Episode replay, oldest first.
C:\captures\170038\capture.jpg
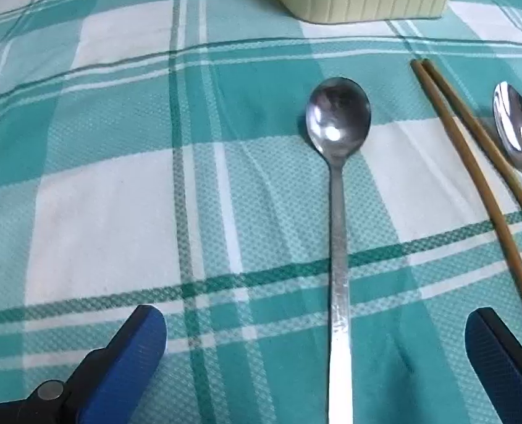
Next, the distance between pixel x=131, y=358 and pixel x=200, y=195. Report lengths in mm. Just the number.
94
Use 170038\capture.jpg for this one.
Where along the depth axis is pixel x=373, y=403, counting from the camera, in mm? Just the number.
126
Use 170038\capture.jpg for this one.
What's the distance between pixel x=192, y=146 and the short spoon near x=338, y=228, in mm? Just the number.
86
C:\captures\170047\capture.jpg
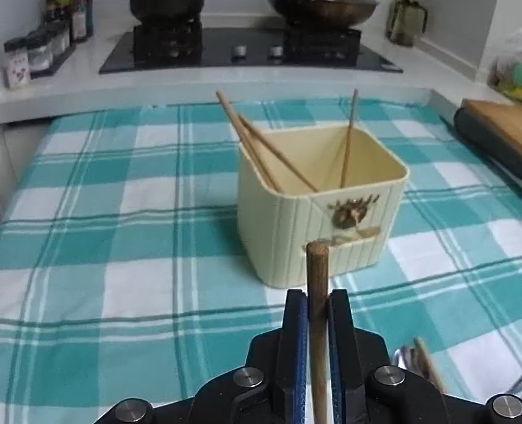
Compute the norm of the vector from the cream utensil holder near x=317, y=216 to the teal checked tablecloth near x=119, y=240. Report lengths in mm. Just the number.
248
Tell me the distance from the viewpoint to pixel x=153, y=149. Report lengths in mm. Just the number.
615
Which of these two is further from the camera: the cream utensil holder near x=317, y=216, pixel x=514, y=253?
pixel x=514, y=253
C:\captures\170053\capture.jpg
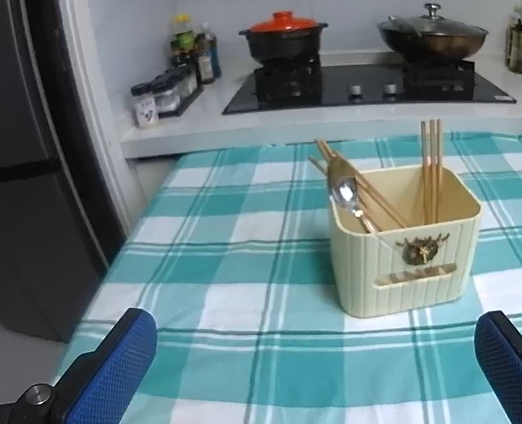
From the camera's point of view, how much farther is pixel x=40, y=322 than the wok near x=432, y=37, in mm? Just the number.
509
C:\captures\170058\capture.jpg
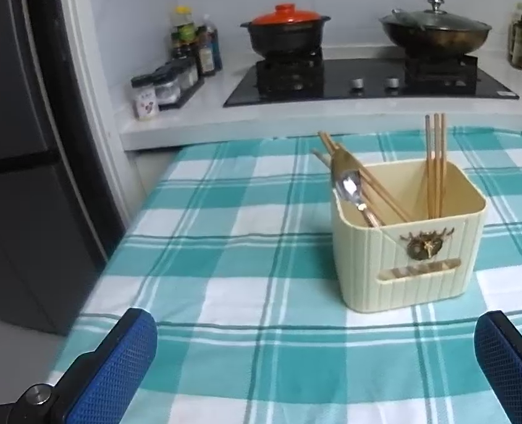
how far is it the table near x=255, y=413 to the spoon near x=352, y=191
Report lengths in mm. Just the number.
256
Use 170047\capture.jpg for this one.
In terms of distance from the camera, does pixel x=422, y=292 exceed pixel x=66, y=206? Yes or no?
no
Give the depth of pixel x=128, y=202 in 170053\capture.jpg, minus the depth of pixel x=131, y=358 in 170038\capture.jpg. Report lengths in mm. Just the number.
829
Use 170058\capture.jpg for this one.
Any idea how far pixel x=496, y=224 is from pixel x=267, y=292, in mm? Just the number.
353
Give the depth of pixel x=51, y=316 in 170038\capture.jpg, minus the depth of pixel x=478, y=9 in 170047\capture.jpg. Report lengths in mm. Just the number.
-708
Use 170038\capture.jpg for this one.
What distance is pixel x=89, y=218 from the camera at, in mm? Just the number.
171
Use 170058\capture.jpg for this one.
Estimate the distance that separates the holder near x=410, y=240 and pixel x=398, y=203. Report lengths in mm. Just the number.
125
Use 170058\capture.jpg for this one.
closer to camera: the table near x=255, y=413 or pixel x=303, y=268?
table near x=255, y=413
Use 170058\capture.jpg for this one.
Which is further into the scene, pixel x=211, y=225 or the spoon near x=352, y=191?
pixel x=211, y=225
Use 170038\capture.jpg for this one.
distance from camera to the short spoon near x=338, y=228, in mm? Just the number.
168
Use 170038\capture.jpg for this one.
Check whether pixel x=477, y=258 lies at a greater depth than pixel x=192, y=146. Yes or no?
no
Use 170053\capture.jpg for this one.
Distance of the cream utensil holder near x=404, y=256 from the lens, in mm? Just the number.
363
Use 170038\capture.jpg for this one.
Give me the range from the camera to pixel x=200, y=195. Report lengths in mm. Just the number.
177
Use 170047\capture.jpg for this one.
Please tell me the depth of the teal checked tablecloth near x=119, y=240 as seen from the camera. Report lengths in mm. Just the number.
446
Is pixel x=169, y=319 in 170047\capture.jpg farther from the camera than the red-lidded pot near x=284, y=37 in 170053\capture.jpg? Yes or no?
no
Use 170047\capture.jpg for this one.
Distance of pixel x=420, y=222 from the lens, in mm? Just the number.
504
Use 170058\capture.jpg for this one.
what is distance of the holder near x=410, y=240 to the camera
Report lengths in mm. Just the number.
351
